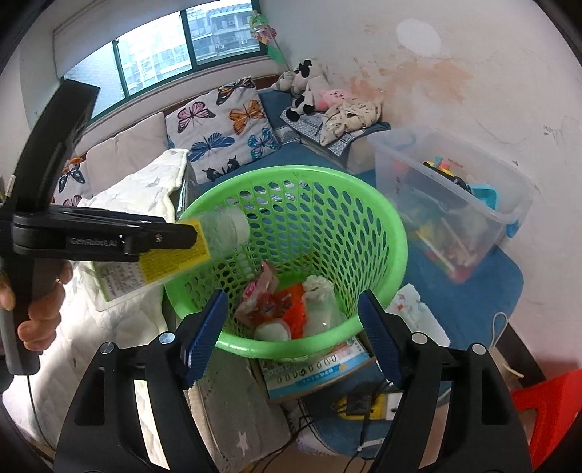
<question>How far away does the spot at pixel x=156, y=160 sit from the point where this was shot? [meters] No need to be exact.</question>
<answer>About 0.53 m.</answer>
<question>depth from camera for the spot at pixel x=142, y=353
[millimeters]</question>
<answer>About 62 mm from the camera.</answer>
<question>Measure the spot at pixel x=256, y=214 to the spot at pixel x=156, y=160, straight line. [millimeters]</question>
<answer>It comes to 420 mm.</answer>
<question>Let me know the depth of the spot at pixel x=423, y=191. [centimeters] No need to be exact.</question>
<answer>45 cm from the camera.</answer>
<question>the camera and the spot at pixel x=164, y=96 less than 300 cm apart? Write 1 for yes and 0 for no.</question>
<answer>1</answer>
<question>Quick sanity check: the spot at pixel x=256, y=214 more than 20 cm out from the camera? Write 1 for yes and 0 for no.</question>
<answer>1</answer>
